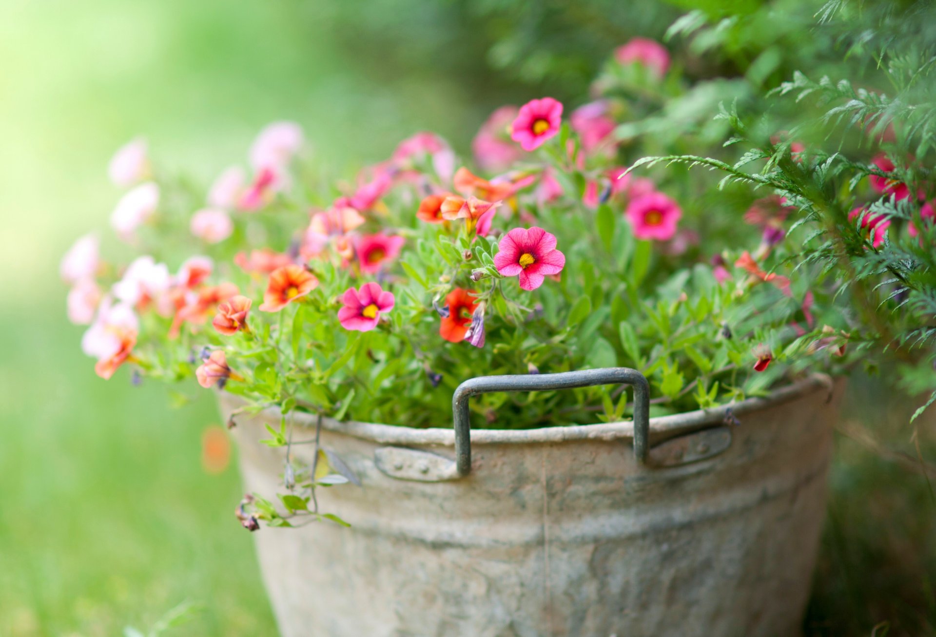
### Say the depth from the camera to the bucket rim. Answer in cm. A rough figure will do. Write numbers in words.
fifty-eight centimetres

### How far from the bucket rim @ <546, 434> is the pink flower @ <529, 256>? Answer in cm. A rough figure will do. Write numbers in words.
ten centimetres

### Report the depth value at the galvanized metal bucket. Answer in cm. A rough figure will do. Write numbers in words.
sixty-one centimetres

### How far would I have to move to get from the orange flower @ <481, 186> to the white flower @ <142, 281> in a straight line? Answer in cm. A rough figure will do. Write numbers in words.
twenty-three centimetres

